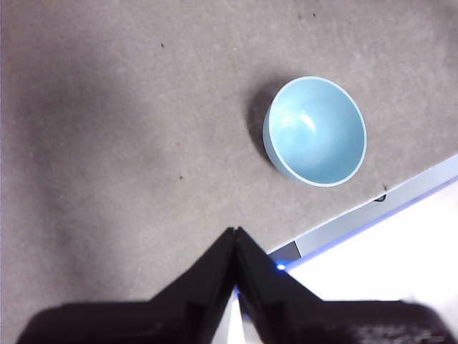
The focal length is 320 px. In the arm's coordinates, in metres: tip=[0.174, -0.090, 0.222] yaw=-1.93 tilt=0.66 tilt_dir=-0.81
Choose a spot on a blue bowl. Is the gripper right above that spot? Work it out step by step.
Blue bowl: at (313, 129)
Going straight down, the gripper lands at: (167, 249)
Gap right in the image ≈ 0.170 m
Gap up in the image ≈ 0.141 m
Image right, in the arm's axes = (cos(yaw), sin(yaw)) = (cos(-1.93), sin(-1.93)) = (-0.352, -0.936)
Image up, in the arm's axes = (-sin(yaw), cos(yaw)) = (0.936, -0.352)
Move = gap right × image right + gap up × image up = 0.170 × (-0.352, -0.936) + 0.141 × (0.936, -0.352) = (0.072, -0.209) m
Target = tip + move = (0.174, -0.090) + (0.072, -0.209) = (0.246, -0.299) m
Distance to move = √(0.072² + (-0.209)²) = 0.221 m
Lined up (within 0.02 m)? 0.221 ≥ 0.02, so no
